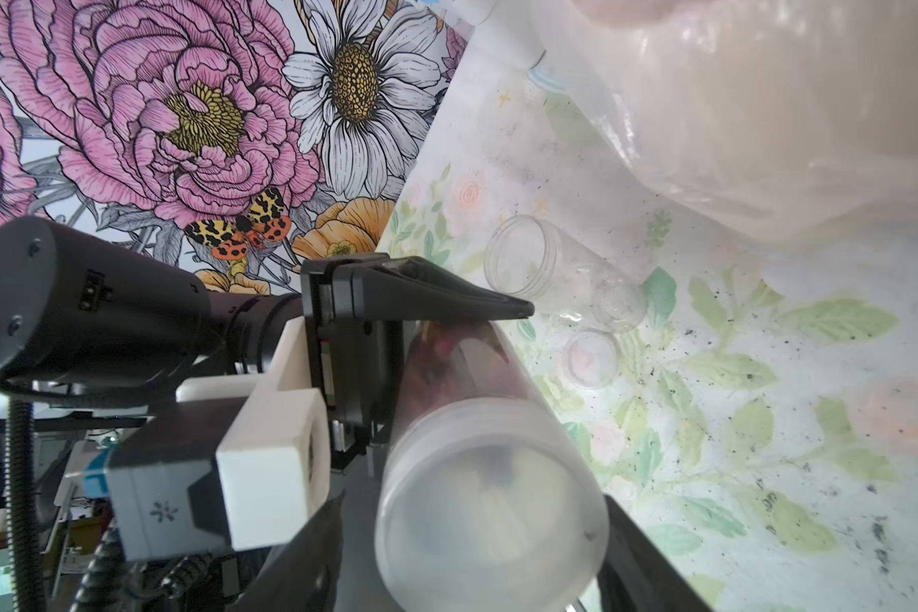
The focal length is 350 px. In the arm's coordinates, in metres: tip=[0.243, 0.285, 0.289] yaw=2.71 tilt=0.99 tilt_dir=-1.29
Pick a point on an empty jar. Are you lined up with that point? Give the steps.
Empty jar: pixel (520, 258)
Where the gripper would land, going straight down: (466, 513)
Offset right in the image ≈ -0.053 m, ignoring height (the point only appears right of the landing spot because of the viewpoint)
Offset up in the image ≈ 0.110 m
Image right, in the arm's axes = (cos(yaw), sin(yaw)) = (cos(2.71), sin(2.71)) = (-0.908, 0.418)
Image up, in the arm's axes = (-sin(yaw), cos(yaw)) = (-0.418, -0.908)
Move = offset right × image right + offset up × image up = -0.053 × (-0.908, 0.418) + 0.110 × (-0.418, -0.908) = (0.002, -0.122) m
Goal = tip + move = (0.243, 0.285) + (0.002, -0.122) = (0.245, 0.163) m
Distance to move = √(0.002² + (-0.122)²) = 0.122 m
Lined up (within 0.02 m)? 0.122 ≥ 0.02, so no
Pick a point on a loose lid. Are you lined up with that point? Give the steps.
Loose lid: pixel (589, 357)
Where the gripper would land, going straight down: (466, 513)
Offset right in the image ≈ -0.092 m, ignoring height (the point only appears right of the landing spot because of the viewpoint)
Offset up in the image ≈ 0.066 m
Image right, in the arm's axes = (cos(yaw), sin(yaw)) = (cos(2.71), sin(2.71)) = (-0.908, 0.418)
Image up, in the arm's axes = (-sin(yaw), cos(yaw)) = (-0.418, -0.908)
Move = offset right × image right + offset up × image up = -0.092 × (-0.908, 0.418) + 0.066 × (-0.418, -0.908) = (0.056, -0.098) m
Goal = tip + move = (0.243, 0.285) + (0.056, -0.098) = (0.299, 0.187) m
Distance to move = √(0.056² + (-0.098)²) = 0.113 m
Lined up (within 0.02 m)? 0.113 ≥ 0.02, so no
